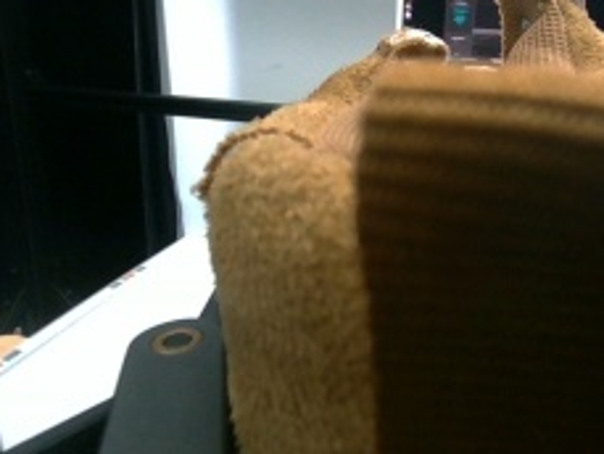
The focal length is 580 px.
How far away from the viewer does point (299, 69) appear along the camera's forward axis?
1.627 metres

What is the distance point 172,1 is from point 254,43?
24.4cm

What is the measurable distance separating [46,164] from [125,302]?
1.254m

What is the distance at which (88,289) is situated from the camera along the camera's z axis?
5.360 ft

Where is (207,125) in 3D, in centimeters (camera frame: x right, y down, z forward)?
(-26.4, -29.1, 167.7)

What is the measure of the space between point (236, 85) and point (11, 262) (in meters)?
0.738

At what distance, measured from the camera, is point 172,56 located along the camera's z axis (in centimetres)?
167.1

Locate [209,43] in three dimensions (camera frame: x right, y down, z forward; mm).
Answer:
(-254, -518, 1645)

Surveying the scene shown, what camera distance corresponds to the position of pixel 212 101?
1232 millimetres

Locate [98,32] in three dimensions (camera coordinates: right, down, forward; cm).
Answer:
(-46.4, -45.1, 138.4)

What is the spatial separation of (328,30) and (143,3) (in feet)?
1.557

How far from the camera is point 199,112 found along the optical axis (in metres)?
1.244

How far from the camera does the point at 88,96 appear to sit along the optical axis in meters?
1.365

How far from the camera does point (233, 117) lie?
47.83 inches

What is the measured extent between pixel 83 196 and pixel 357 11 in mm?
861

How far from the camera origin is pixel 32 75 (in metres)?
1.423

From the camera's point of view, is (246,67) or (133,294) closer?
(133,294)

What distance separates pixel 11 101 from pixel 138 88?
27.0cm

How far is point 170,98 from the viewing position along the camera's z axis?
1.270 metres
